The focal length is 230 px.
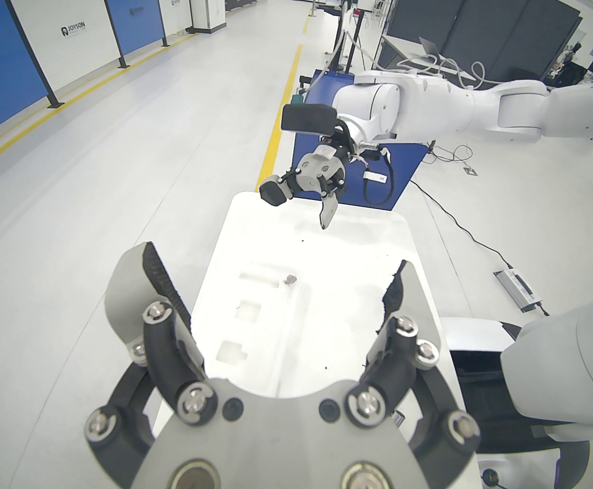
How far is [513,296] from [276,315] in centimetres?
168.7

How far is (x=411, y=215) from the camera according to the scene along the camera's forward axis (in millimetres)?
1790

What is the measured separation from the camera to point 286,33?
5.33 metres

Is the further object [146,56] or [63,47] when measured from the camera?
[146,56]

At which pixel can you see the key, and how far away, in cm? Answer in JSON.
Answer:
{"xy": [289, 280], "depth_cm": 57.8}

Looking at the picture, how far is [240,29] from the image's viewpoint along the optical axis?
5.19m

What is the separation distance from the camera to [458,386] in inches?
18.53

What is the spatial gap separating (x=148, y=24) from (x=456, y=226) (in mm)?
5336

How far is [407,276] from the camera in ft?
0.37

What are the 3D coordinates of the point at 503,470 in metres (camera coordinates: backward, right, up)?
(-0.554, 0.582, -0.629)

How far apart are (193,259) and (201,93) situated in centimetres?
249.1

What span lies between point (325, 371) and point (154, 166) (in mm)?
1965

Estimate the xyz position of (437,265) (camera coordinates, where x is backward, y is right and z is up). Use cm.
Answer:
(-150.7, 92.3, -13.8)

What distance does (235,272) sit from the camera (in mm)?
542

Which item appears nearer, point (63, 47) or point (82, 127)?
point (82, 127)

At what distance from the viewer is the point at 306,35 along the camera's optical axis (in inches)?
212.21

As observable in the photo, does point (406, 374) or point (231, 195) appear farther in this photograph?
point (231, 195)

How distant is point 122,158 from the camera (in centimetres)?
175.3
